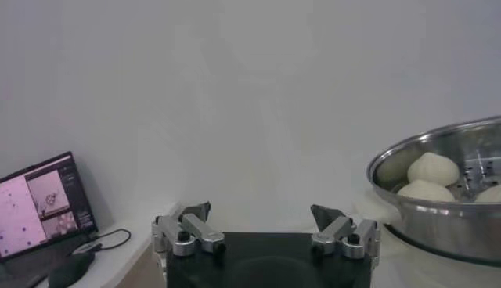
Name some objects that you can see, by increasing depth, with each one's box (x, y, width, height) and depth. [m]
1. metal steamer pot: [367, 117, 134, 148]; 0.274 m
2. white steamed bun: [398, 180, 57, 22]; 0.377 m
3. white steamed bun: [407, 153, 53, 33]; 0.445 m
4. black computer mouse: [49, 252, 46, 36]; 0.501 m
5. black laptop: [0, 152, 97, 136]; 0.773 m

